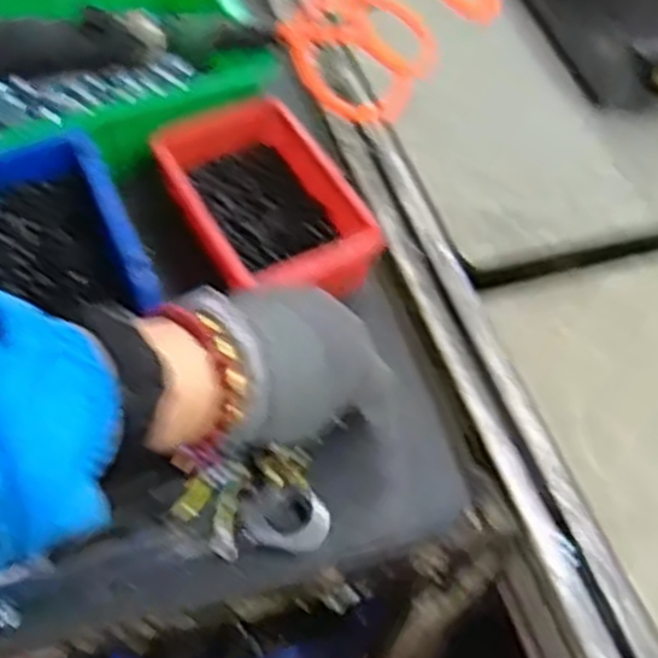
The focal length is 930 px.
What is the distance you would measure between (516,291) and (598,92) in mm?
215

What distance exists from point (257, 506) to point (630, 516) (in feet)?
0.723

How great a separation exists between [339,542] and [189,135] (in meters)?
0.284

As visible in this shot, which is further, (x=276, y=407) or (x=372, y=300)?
(x=372, y=300)

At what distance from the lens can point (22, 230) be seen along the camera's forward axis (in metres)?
0.556

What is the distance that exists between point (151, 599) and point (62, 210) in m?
0.239

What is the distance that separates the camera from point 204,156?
0.622 m

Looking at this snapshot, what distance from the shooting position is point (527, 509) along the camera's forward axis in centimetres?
53.9

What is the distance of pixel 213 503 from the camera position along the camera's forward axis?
49.9cm

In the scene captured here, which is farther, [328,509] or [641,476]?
[641,476]

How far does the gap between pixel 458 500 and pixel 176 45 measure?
0.340 m

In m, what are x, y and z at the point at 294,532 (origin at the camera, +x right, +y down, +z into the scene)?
(-0.019, 0.106, 0.501)

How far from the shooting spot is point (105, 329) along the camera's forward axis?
1.279 feet

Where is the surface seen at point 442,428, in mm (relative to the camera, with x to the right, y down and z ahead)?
(66, 57, 556)

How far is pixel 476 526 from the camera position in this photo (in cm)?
52.2

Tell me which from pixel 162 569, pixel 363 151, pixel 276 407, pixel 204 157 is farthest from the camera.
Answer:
pixel 363 151

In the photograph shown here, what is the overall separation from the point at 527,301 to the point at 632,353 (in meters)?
0.072

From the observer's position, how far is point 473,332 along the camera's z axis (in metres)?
0.607

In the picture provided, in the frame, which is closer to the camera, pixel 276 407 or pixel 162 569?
pixel 276 407

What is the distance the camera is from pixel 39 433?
12.95 inches

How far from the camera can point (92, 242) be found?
560mm

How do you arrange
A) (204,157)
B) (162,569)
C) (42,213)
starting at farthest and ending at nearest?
(204,157), (42,213), (162,569)

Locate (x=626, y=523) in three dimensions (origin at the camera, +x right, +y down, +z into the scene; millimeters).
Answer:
(170, 110, 562)
